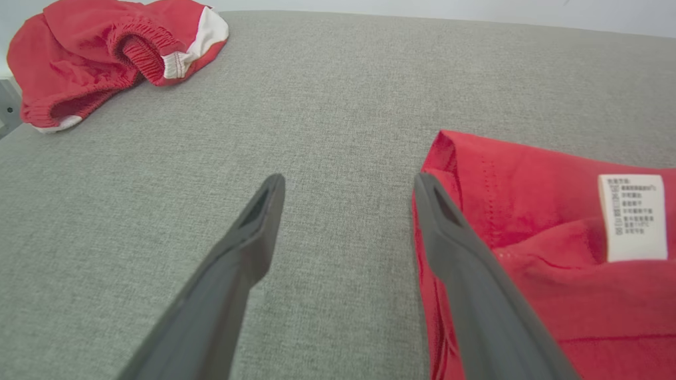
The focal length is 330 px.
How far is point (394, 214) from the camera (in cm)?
17.9
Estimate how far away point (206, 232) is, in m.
0.178
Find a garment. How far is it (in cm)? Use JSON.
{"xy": [98, 42], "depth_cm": 26.8}
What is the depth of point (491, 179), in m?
0.153
